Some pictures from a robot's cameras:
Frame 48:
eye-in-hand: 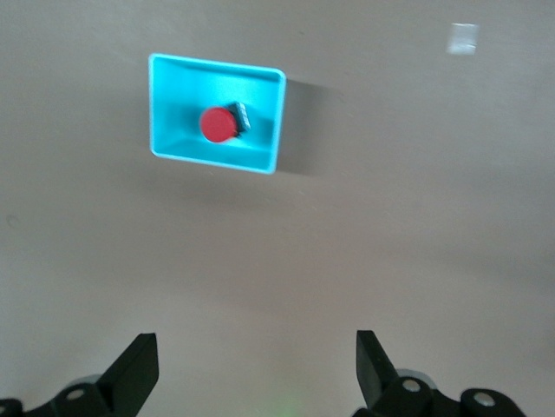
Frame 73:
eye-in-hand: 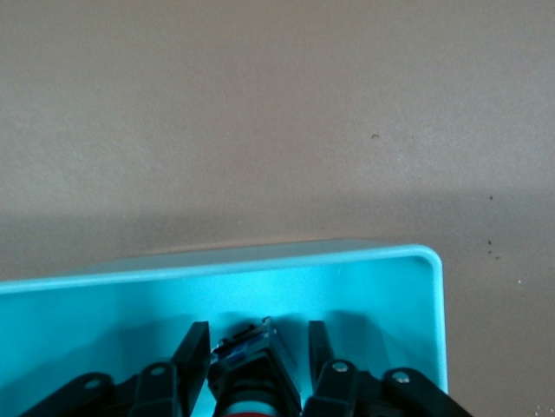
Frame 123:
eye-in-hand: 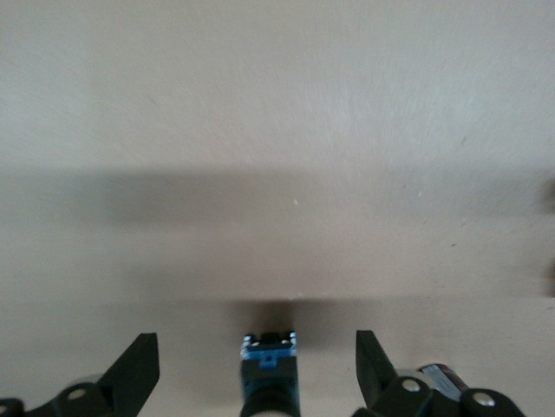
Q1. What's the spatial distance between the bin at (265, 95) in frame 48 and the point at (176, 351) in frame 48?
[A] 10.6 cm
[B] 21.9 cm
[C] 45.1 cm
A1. C

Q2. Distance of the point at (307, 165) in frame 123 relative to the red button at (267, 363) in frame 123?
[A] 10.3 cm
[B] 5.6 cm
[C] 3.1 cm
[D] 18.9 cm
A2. A

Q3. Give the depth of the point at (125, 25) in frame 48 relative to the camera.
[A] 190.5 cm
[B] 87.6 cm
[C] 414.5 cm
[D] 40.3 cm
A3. D

